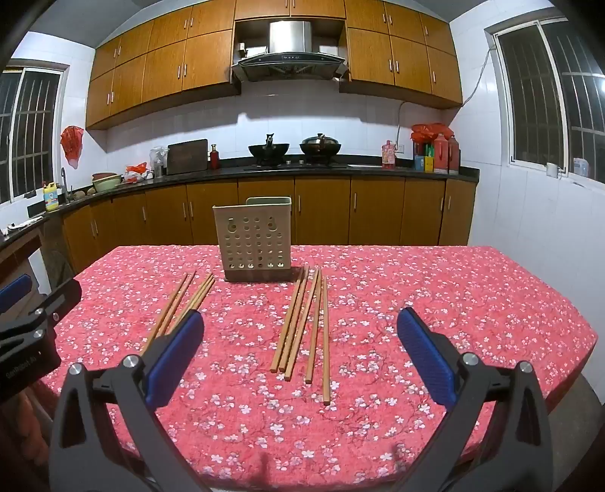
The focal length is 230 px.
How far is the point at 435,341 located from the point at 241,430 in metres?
0.190

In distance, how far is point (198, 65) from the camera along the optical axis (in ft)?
4.147

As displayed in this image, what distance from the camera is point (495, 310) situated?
0.953 ft

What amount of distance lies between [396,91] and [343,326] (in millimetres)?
2039

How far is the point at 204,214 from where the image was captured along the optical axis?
151.5 centimetres

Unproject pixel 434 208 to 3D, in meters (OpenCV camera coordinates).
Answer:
(1.039, -0.299, 1.591)

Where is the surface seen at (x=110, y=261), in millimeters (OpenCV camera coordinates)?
(-525, 40, 480)

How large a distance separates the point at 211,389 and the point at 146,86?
2205 mm

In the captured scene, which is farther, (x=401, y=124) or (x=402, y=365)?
(x=401, y=124)

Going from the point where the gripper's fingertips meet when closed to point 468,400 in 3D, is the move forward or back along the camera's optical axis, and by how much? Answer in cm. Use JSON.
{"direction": "back", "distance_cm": 8.5}

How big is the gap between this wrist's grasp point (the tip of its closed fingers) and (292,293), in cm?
25.9

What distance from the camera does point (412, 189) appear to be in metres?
1.532

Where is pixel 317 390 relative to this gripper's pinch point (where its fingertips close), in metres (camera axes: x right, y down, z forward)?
(0.015, 0.112, 0.079)

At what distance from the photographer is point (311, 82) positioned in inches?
66.98

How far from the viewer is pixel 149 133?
1.743 metres

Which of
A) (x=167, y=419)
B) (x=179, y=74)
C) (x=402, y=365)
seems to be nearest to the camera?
(x=167, y=419)

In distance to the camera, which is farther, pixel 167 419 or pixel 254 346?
pixel 254 346

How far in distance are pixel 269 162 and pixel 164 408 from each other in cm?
167.3

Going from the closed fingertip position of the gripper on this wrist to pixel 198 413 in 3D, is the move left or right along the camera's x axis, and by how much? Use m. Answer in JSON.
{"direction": "left", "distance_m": 0.104}

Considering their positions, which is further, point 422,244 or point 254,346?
point 422,244

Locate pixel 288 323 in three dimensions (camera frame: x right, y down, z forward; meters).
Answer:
(-0.018, 0.104, 0.305)

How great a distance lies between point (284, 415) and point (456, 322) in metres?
0.276

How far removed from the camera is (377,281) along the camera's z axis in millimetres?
420

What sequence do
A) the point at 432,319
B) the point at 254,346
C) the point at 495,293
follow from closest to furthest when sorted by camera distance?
the point at 254,346
the point at 432,319
the point at 495,293

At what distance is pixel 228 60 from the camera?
128.1 centimetres

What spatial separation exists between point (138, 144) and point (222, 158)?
39.16 inches

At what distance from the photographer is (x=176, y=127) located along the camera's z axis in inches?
69.33
